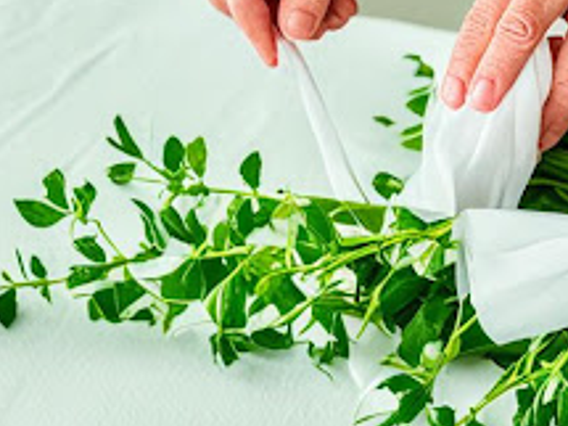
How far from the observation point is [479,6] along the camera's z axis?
3.80 ft

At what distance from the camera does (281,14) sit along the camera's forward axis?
49.4 inches

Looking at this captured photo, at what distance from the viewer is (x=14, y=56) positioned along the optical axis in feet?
4.93

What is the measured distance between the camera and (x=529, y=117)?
3.68ft

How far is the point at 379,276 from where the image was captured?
44.2 inches

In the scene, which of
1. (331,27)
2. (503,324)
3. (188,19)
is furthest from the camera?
(188,19)

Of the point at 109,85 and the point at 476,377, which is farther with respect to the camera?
the point at 109,85

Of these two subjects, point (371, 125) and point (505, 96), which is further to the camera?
point (371, 125)

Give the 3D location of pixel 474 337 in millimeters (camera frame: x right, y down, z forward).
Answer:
(118, 77, 1088)

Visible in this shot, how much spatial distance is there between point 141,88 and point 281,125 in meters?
0.13

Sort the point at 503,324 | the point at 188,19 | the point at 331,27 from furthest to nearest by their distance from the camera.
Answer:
1. the point at 188,19
2. the point at 331,27
3. the point at 503,324

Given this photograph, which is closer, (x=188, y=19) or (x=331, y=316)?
(x=331, y=316)

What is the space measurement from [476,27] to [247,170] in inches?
7.0

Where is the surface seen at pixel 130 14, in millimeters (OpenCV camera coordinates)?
(-134, -174, 1564)

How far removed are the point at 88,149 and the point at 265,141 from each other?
0.14 m

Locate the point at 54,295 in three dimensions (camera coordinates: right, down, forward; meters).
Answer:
(-0.16, 0.06, 1.22)

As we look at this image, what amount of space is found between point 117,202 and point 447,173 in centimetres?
32

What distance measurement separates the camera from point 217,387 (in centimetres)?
113

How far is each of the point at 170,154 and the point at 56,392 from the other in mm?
171

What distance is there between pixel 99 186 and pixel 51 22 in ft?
0.86

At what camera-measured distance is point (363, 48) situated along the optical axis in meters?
1.52

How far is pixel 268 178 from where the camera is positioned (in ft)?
4.40

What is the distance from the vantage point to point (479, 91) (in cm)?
111
